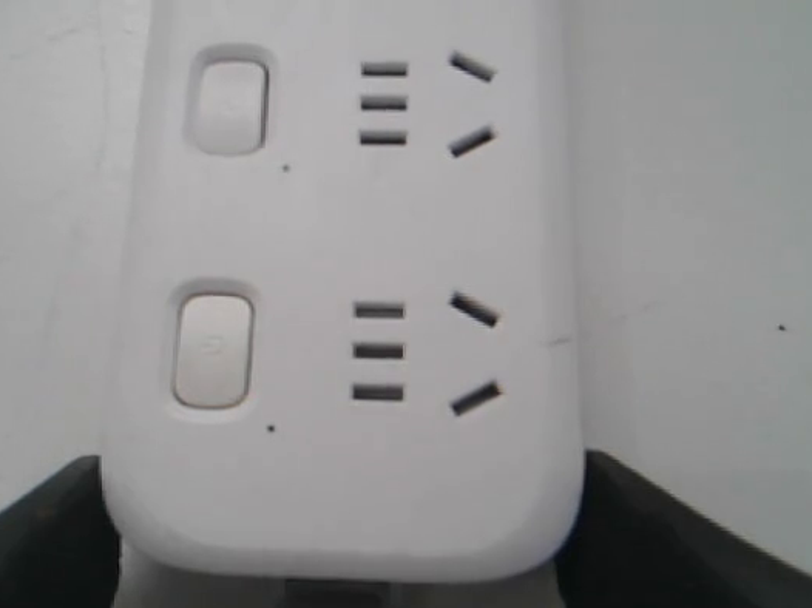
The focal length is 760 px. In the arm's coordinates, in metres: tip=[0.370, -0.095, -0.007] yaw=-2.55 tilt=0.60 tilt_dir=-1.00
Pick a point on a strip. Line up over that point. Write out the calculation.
Strip: at (338, 232)
Going straight down, the gripper lands at: (344, 538)
Offset right in the image ≈ -0.002 m
Offset up in the image ≈ 0.041 m
Image right, in the arm's axes = (cos(yaw), sin(yaw)) = (cos(-2.55), sin(-2.55)) = (-0.830, -0.558)
Image up, in the arm's axes = (-sin(yaw), cos(yaw)) = (0.558, -0.830)
Move = offset right × image right + offset up × image up = -0.002 × (-0.830, -0.558) + 0.041 × (0.558, -0.830) = (0.025, -0.033) m
Goal = tip + move = (0.370, -0.095) + (0.025, -0.033) = (0.395, -0.128) m
Length of the move = √(0.025² + (-0.033)²) = 0.041 m
Lined up before moving (within 0.02 m)? 0.041 ≥ 0.02, so no
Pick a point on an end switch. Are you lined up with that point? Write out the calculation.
End switch: at (213, 346)
Going straight down, the gripper lands at: (344, 538)
Offset right in the image ≈ -0.018 m
Offset up in the image ≈ 0.025 m
Image right, in the arm's axes = (cos(yaw), sin(yaw)) = (cos(-2.55), sin(-2.55)) = (-0.830, -0.558)
Image up, in the arm's axes = (-sin(yaw), cos(yaw)) = (0.558, -0.830)
Move = offset right × image right + offset up × image up = -0.018 × (-0.830, -0.558) + 0.025 × (0.558, -0.830) = (0.029, -0.011) m
Goal = tip + move = (0.370, -0.095) + (0.029, -0.011) = (0.399, -0.106) m
Length of the move = √(0.029² + (-0.011)²) = 0.031 m
Lined up (within 0.02 m)? 0.031 ≥ 0.02, so no
